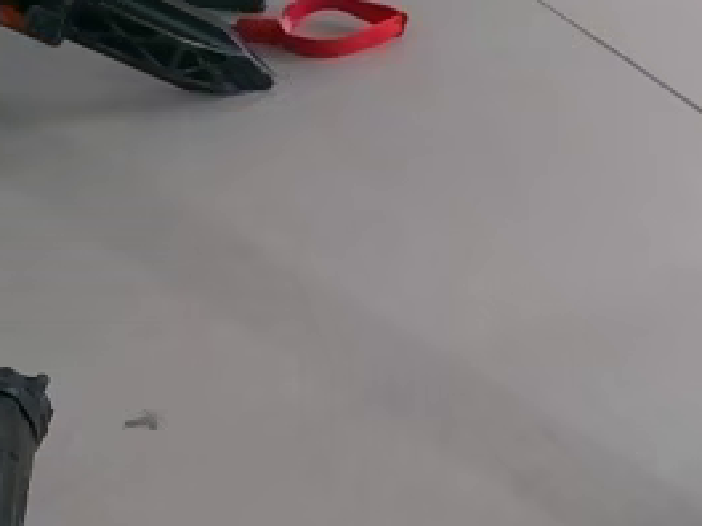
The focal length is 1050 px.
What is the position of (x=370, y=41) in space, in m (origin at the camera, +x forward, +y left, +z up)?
(0.356, -0.006, 0.074)

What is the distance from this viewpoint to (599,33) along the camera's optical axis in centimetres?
36.5

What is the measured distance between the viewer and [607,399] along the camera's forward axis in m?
0.237

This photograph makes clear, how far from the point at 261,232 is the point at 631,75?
0.448 feet

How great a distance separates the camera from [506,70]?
346 mm

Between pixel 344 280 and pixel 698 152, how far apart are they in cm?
11.4

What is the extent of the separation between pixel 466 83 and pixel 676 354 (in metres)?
0.129

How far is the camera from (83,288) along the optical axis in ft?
0.900

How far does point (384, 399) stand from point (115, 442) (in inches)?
2.47

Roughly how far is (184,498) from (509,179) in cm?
13.5

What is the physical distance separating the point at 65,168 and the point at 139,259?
51mm

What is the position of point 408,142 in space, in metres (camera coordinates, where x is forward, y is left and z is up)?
(0.317, -0.017, 0.036)

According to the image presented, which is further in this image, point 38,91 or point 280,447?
point 38,91

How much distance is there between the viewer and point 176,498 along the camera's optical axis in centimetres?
22.3

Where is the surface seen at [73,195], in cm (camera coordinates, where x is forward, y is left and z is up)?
(30.4, 8.2, 2.0)

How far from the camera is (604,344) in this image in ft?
0.821

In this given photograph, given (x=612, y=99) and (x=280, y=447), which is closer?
(x=280, y=447)

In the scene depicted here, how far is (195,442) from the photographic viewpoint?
0.768 ft

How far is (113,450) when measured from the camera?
9.17 inches

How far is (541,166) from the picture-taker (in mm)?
306
